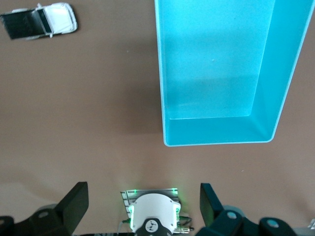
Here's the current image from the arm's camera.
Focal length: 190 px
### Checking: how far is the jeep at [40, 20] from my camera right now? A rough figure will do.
0.36 m

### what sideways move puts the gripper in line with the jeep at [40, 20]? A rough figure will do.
left 0.21 m

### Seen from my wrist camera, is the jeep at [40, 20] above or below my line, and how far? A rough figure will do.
up 0.22 m

